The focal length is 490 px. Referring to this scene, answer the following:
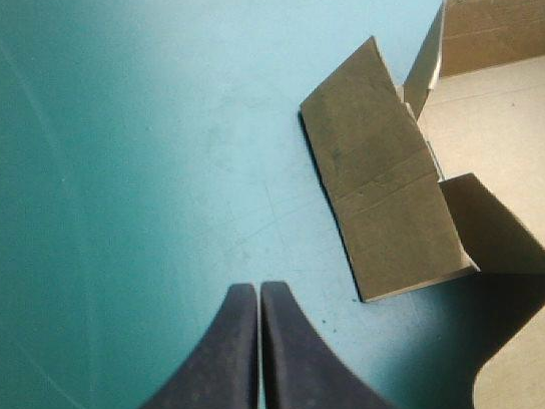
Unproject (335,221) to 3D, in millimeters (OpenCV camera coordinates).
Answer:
(51, 14, 410)

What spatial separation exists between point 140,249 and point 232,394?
0.33m

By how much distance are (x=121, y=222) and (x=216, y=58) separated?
0.573 feet

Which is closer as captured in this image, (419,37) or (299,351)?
(299,351)

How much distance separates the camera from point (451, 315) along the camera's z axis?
0.40 metres

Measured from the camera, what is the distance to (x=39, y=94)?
41.8 centimetres

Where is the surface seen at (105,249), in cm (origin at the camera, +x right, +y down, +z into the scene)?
(-12.9, 3.4, 38.0)

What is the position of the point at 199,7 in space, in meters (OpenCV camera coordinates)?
(-0.070, -0.189, 0.470)

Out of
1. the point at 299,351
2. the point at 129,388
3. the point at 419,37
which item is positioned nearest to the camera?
the point at 299,351

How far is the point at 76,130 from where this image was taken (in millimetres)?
411

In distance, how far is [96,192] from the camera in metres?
0.39

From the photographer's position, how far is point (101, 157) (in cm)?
40.5

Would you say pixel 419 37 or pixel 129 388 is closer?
pixel 129 388

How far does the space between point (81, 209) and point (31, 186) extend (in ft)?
0.14

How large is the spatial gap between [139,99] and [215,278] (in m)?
0.17

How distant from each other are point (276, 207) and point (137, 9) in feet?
0.77

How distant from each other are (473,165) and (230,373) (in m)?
0.39

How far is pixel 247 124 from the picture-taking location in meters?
0.43

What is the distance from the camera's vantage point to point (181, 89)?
0.43 m

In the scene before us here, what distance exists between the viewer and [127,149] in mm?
410

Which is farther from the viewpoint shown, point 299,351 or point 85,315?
point 85,315

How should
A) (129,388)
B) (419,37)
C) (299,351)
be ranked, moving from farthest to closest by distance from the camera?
(419,37), (129,388), (299,351)

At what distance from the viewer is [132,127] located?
16.42 inches
